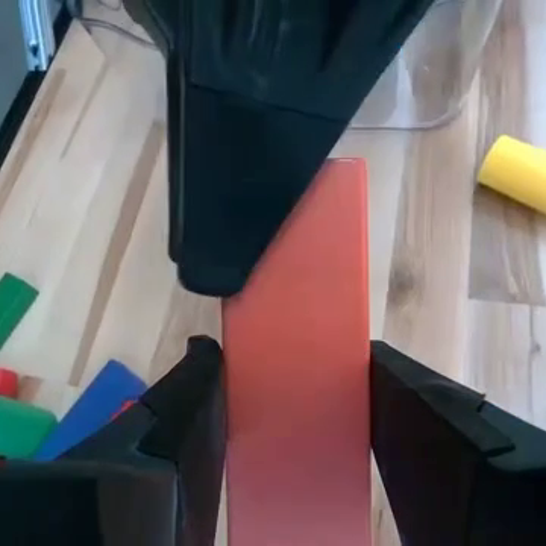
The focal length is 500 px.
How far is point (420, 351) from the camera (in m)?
0.27
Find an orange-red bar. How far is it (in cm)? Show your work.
Pixel: (294, 317)
Endpoints: (225, 353), (367, 352)
Apparent span = sqrt((367 - 225)**2 + (353 - 352)**2) = 142 px
Real span ~ 2.8 cm
Depth = focal length * real span / apparent span = 500 * 2.8 / 142 = 9.9 cm
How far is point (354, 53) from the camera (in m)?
0.08
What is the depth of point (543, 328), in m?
0.26
